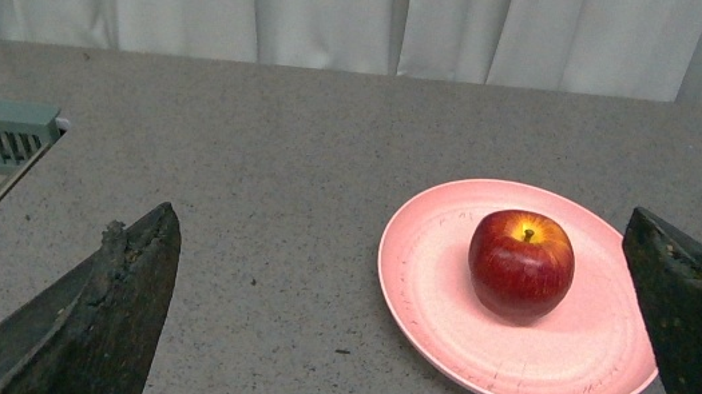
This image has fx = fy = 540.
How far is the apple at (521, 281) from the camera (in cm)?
40.5
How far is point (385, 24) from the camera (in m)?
0.728
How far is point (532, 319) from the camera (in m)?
0.421
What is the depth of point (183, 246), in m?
0.475
